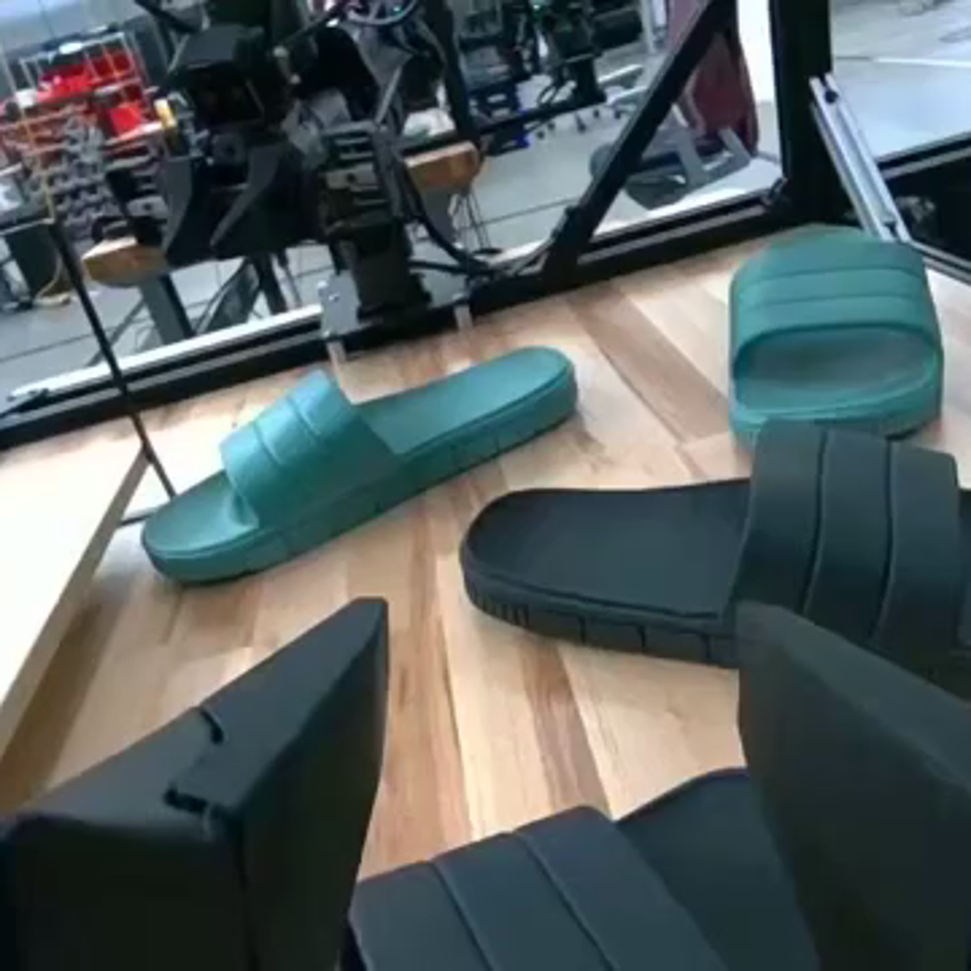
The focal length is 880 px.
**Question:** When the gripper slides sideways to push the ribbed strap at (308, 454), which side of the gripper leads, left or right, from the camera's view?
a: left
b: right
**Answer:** a: left

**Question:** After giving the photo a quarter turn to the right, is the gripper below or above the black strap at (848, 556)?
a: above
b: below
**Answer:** a: above

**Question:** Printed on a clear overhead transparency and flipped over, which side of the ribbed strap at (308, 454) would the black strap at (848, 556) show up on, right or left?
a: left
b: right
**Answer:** a: left

